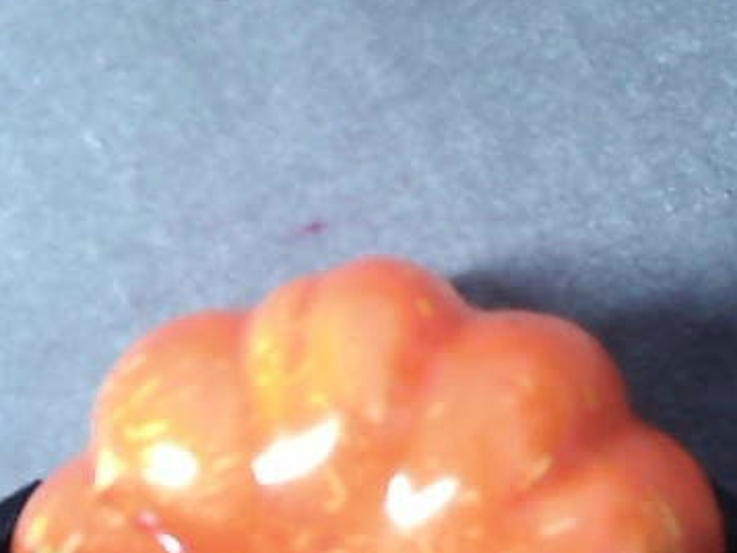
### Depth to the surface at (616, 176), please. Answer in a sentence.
Seen from the camera, the surface at (616, 176) lies at a depth of 139 millimetres.

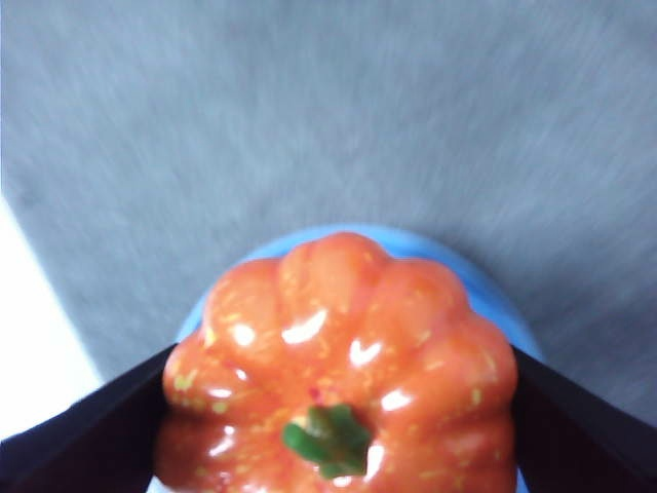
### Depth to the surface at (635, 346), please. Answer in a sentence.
Seen from the camera, the surface at (635, 346) lies at a depth of 207 millimetres.

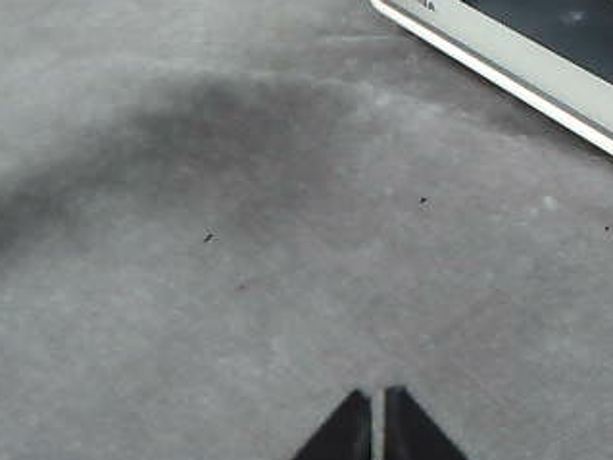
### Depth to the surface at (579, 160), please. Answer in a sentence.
Seen from the camera, the surface at (579, 160) lies at a depth of 468 millimetres.

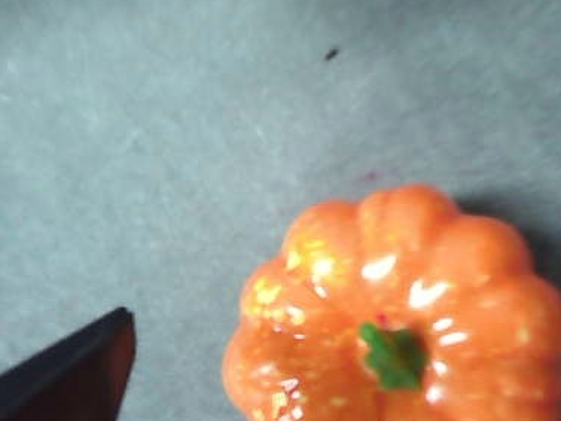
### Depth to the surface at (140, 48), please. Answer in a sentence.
Seen from the camera, the surface at (140, 48) lies at a depth of 232 millimetres.

